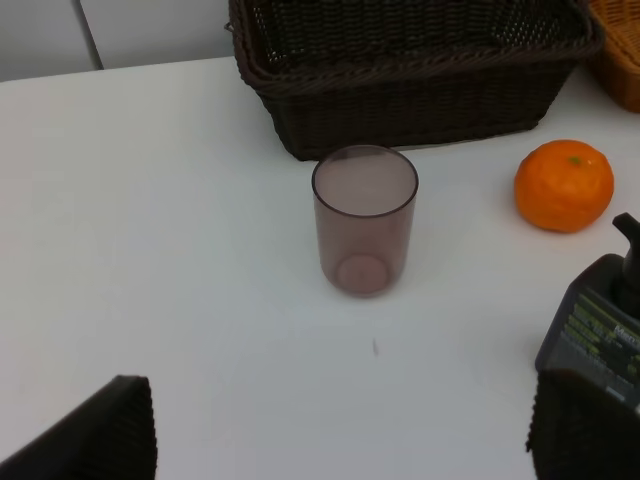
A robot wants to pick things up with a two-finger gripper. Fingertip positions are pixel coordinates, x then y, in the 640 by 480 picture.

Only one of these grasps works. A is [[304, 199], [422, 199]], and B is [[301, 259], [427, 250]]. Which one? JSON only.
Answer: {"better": "A", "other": "slips"}

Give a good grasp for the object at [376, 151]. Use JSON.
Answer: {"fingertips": [[298, 208], [430, 211]]}

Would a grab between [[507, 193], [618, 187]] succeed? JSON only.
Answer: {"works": true}

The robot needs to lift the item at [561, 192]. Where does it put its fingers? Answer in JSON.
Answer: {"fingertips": [[505, 172], [621, 207]]}

